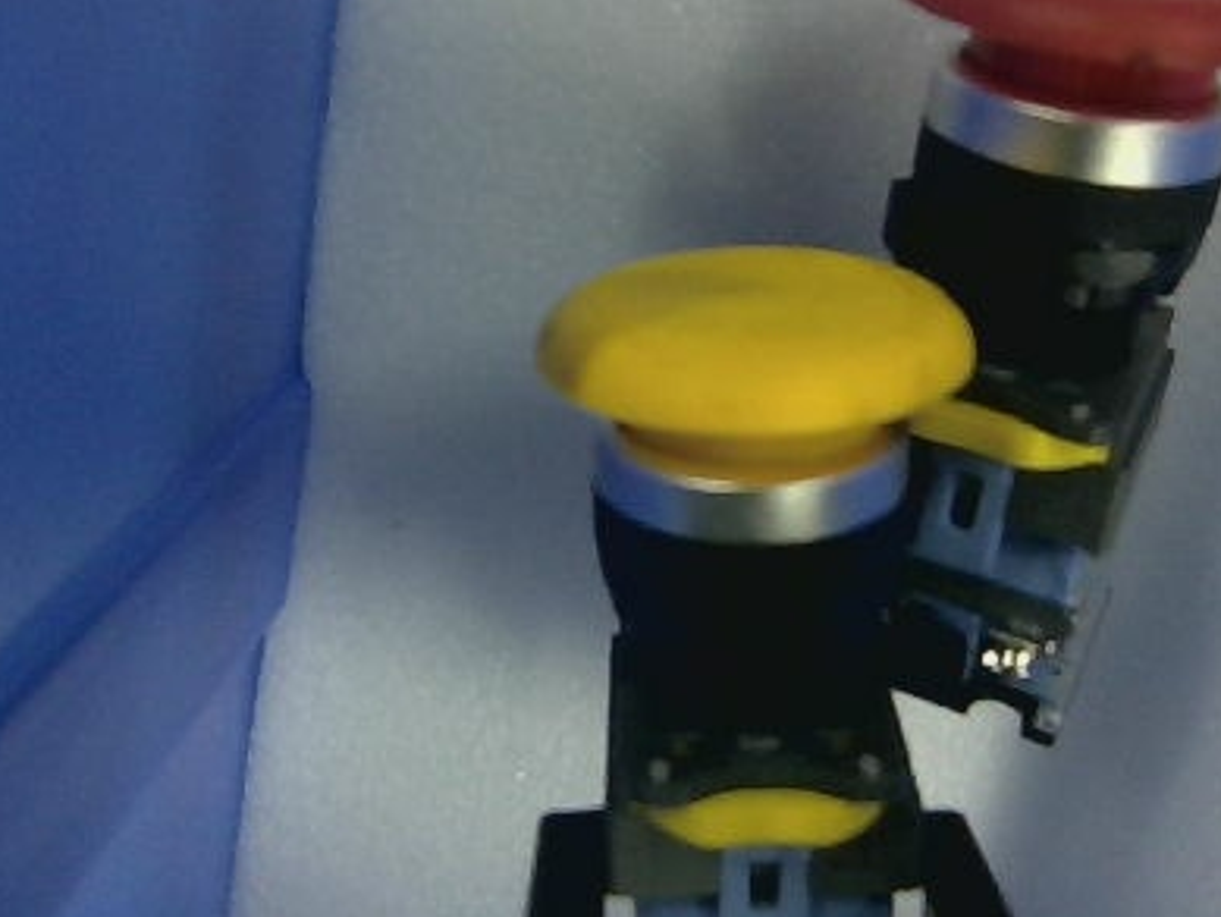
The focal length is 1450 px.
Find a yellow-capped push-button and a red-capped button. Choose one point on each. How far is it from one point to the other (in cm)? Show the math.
Yellow-capped push-button: at (758, 359), depth ≈ 12.5 cm
Red-capped button: at (1093, 20), depth ≈ 13.2 cm
Offset in the image plane ≈ 4.4 cm
Depth offset = 13.2 - 12.5 = 0.7 cm
Total distance = sqrt(offset in the image plane^2 + depth offset^2) = sqrt(4.4^2 + 0.7^2) = 4.5 cm
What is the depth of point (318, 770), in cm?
21.3
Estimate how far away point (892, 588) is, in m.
0.140
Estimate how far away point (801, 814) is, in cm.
13.2
